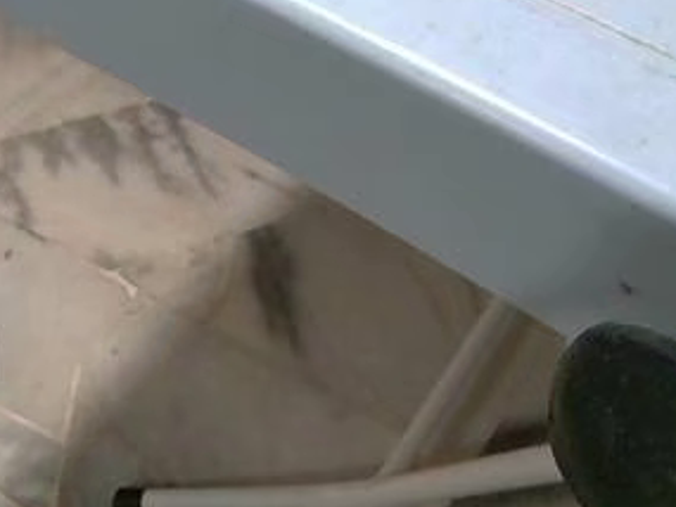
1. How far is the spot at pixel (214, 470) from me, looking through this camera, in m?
Its depth is about 0.88 metres.
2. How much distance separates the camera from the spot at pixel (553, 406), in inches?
4 inches, roughly.
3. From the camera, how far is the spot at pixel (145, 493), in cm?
The camera is 83 centimetres from the spot at pixel (145, 493).
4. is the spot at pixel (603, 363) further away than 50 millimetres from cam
yes
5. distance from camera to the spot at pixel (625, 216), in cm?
About 16 centimetres.
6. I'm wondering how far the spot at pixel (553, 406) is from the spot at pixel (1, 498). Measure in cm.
Somewhere around 82 centimetres.
